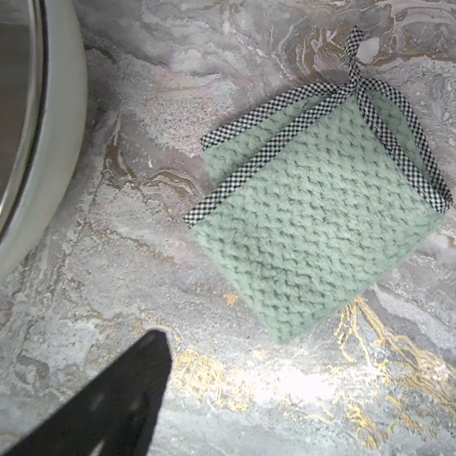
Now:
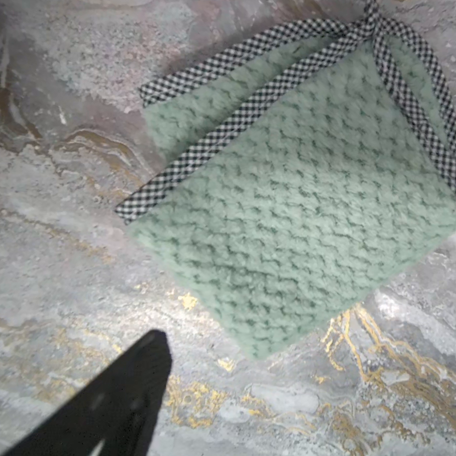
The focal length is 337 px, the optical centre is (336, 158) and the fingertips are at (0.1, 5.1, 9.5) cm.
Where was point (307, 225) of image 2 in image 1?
[316, 231]
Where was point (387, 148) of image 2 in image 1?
[372, 169]
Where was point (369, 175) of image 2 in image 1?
[360, 190]
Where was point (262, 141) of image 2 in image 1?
[282, 169]
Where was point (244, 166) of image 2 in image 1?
[269, 187]
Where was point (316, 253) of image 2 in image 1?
[324, 254]
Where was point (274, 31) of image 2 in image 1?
[288, 93]
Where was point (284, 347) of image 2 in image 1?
[302, 332]
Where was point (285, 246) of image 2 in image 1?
[301, 248]
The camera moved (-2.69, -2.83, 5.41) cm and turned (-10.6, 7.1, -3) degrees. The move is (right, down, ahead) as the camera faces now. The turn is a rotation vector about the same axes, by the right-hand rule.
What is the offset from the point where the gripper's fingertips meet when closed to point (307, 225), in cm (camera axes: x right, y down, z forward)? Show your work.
In image 1: (316, 231)
Lens distortion: small
With the camera's turn undone = (316, 231) rotated by (10.6, -7.1, 3) degrees = (272, 166)
Disparity in y = 166 − 225 = -59 px
Pixels from centre = 166 − 158 = 8 px
Depth = (focal length × move down − pixels from centre × move ahead) / disparity = (337 × (-2.83) − 8 × 5.41) / (-59) = (-953.71 − 43.28) / (-59) = -996.99 / (-59) = 16.9 cm
Right of the camera ≈ -1.5 cm
Down from the camera ≈ 3.1 cm
Offset = (right, down, depth) − fingertips = (-1.5, 3.1, 16.9) − (0.1, 5.1, 9.5) = (-1.6, -2.0, 7.4) cm
Is that point where the fingertips would close? no
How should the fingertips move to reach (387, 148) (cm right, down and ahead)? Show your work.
In image 1: (372, 169)
Lens distortion: small
With the camera's turn undone = (372, 169) rotated by (10.6, -7.1, 3) degrees = (331, 107)
Disparity in x = 331 − 387 = -56 px
Pixels from centre = 331 − 336 = -5 px
Depth = (focal length × move right − pixels from centre × move ahead) / disparity = (337 × (-2.69) − (-5) × 5.41) / (-56) = (-906.53 − (-27.05)) / (-56) = -879.48 / (-56) = 15.7 cm
Right of the camera = (x − centre x) × depth / focal length = (387 − 336) × 15.7 / 337 = 2.4 cm
Down from the camera = (y − centre y) × depth / focal length = (148 − 158) × 15.7 / 337 = -0.5 cm
Offset = (right, down, depth) − fingertips = (2.4, -0.5, 15.7) − (0.1, 5.1, 9.5) = (2.3, -5.6, 6.2) cm
Is that point where the fingertips would close? no
